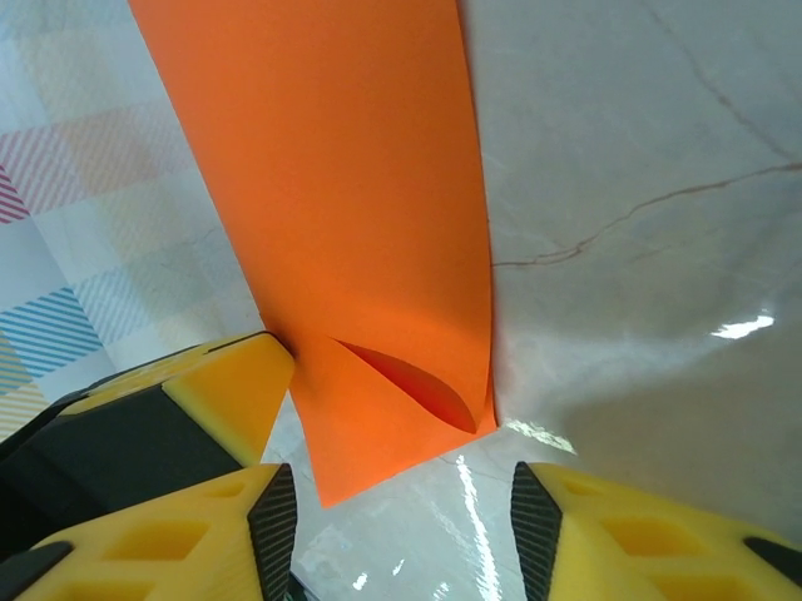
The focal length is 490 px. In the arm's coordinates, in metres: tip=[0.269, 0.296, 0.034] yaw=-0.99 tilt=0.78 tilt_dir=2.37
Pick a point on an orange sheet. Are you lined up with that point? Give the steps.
Orange sheet: pixel (323, 112)
Spot straight below the gripper: (474, 421)
Error right in the picture ≈ -0.041 m
Error up in the picture ≈ 0.057 m
Picture right, in the arm's axes = (cos(yaw), sin(yaw)) = (cos(-0.99), sin(-0.99)) = (0.549, -0.836)
Picture up, in the arm's axes = (-sin(yaw), cos(yaw)) = (0.836, 0.549)
Move = error right · picture right + error up · picture up = -0.041 · (0.549, -0.836) + 0.057 · (0.836, 0.549) = (0.025, 0.066) m
New position = tip + move = (0.269, 0.296) + (0.025, 0.066) = (0.294, 0.362) m
Length of the move = √(0.025² + 0.066²) = 0.071 m
Lined up (within 0.02 m)? 0.071 ≥ 0.02, so no
